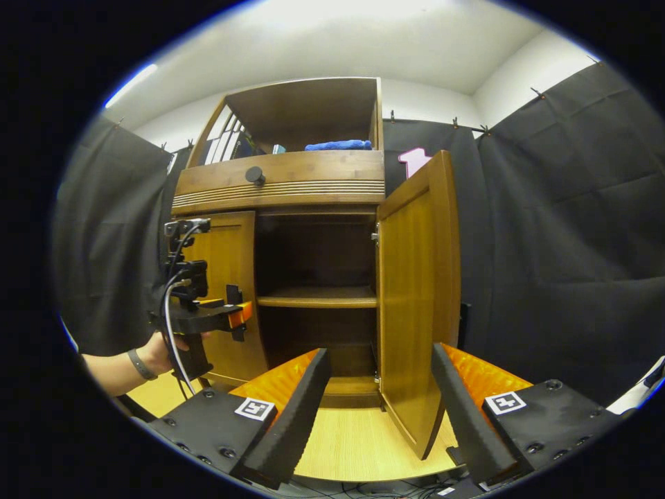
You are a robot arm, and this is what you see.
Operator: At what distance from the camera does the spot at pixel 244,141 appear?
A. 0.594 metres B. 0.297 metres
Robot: A
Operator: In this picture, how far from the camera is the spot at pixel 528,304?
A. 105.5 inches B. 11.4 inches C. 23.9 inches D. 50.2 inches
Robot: C
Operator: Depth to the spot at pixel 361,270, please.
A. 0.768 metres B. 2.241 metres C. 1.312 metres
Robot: A
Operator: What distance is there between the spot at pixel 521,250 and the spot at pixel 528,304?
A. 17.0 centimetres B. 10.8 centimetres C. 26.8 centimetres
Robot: C
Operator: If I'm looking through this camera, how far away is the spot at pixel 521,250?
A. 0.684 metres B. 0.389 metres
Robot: A
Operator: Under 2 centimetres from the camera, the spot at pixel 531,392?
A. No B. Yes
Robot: A
